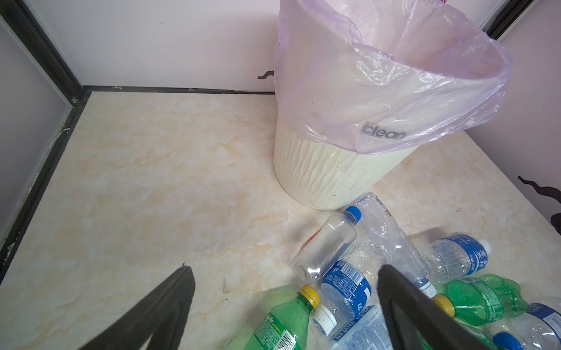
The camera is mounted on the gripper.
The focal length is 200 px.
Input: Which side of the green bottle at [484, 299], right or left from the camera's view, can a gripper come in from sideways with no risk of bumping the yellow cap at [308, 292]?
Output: right
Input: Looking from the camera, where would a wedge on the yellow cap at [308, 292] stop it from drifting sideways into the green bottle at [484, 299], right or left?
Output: right
